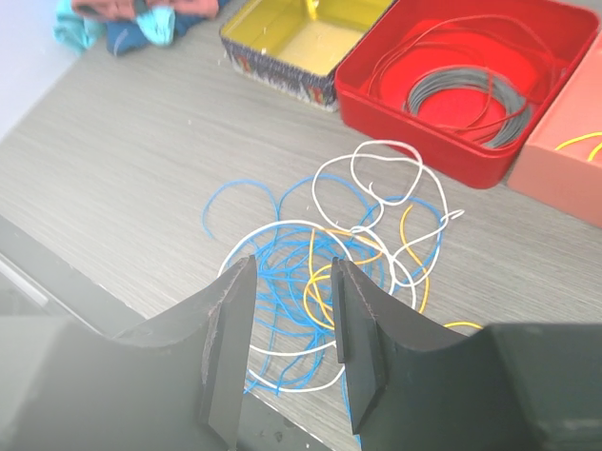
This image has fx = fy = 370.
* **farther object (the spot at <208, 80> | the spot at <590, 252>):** spot at <208, 80>
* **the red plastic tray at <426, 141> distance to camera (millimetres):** 337
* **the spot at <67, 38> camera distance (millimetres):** 589
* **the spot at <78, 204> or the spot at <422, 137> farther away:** spot at <78, 204>
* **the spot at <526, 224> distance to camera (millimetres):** 324
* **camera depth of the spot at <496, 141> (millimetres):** 351
